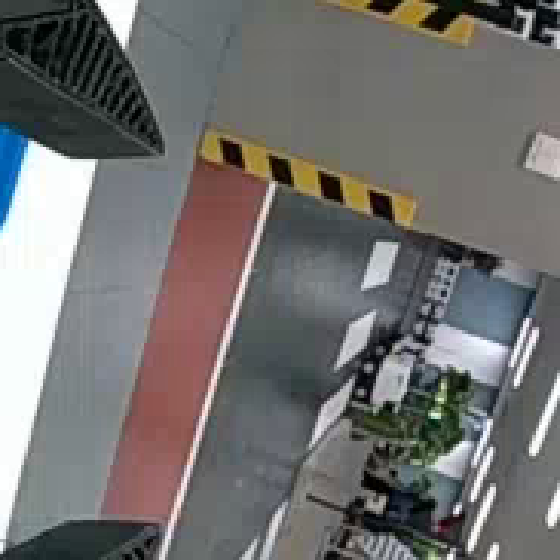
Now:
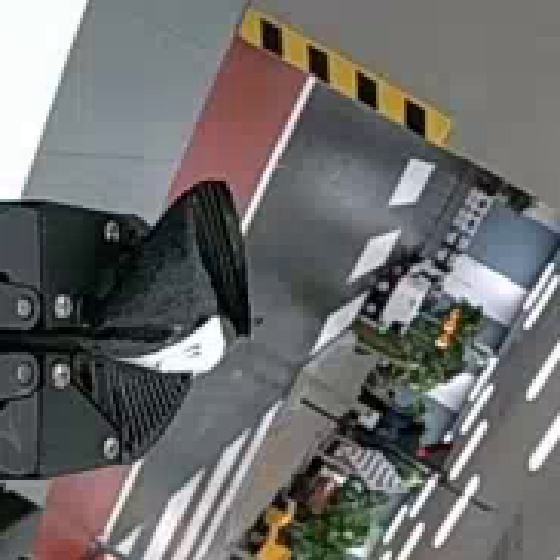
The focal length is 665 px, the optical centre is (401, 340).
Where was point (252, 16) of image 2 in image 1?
[211, 137]
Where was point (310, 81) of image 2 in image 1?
[272, 186]
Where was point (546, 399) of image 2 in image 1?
[549, 452]
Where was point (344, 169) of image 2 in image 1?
[314, 262]
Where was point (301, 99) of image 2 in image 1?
[266, 205]
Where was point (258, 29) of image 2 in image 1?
[218, 147]
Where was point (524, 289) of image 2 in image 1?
[506, 347]
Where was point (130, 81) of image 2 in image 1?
[103, 216]
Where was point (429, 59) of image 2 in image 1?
[385, 150]
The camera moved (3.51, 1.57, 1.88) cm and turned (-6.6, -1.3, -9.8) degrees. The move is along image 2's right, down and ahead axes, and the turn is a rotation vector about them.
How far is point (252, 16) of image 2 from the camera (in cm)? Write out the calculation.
Match in image 1: (211, 137)
Lens distortion: small
With the camera's turn undone = (211, 137) rotated by (6.6, 1.3, 9.8) degrees = (264, 22)
Parallax in x = 264 - 252 = 12 px
Pixels from centre = 264 - 401 = -137 px
Depth = (focal length × move right - pixels from centre × move ahead) / parallax = (665 × 3.51 - (-137) × 1.88) / 12 = (2334.15 - (-257.56)) / 12 = 2591.71 / 12 = 216.0 cm
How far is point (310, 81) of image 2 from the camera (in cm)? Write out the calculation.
Match in image 1: (272, 186)
Lens distortion: small
With the camera's turn undone = (272, 186) rotated by (6.6, 1.3, 9.8) degrees = (319, 84)
Parallax in x = 319 - 310 = 9 px, too small to triangulate
Depth by eye ≈ 321.2 cm
